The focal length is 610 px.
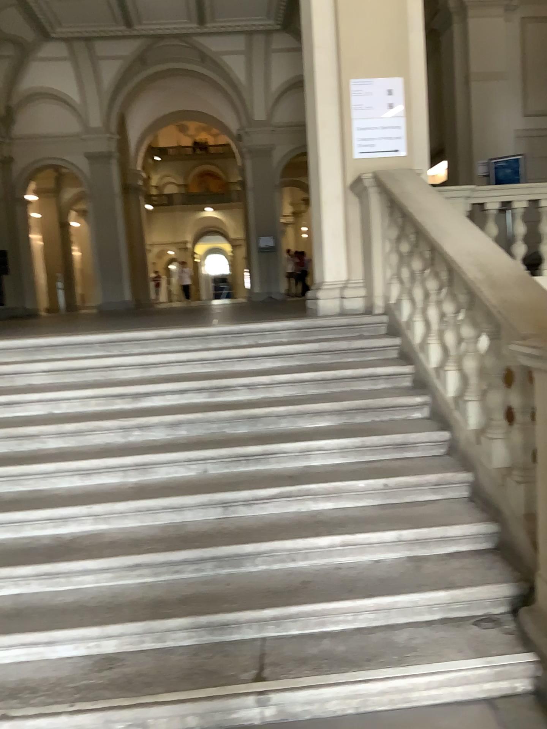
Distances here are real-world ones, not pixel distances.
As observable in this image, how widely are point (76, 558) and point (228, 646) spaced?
2.76ft

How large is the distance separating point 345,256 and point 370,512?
8.23 feet

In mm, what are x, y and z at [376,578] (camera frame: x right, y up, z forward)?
(443, -946, 2598)

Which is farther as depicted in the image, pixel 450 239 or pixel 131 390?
pixel 131 390

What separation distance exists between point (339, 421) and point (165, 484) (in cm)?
107

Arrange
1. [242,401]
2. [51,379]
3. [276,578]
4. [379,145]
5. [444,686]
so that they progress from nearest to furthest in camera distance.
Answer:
[444,686] → [276,578] → [242,401] → [51,379] → [379,145]

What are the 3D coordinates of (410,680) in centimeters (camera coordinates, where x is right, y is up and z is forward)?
(50, -118, 221)

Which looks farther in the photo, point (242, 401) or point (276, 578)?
point (242, 401)

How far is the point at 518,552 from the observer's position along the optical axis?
2.69m

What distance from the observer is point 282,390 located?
150 inches

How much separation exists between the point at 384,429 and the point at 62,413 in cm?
191

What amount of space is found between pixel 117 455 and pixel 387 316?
2177 mm

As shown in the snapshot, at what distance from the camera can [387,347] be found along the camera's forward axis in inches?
167

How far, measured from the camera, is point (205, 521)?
2.94m

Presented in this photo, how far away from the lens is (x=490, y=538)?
9.15 ft

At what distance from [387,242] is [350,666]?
3003 mm

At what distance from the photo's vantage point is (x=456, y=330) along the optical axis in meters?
3.18

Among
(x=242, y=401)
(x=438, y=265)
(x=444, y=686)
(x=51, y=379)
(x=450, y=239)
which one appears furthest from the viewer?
(x=51, y=379)

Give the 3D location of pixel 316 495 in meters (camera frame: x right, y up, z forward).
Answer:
(0.22, -0.70, 3.06)

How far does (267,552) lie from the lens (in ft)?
9.05

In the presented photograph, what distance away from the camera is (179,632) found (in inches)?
95.7

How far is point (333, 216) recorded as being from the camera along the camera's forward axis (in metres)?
4.97

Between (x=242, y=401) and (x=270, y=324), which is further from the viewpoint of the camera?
(x=270, y=324)
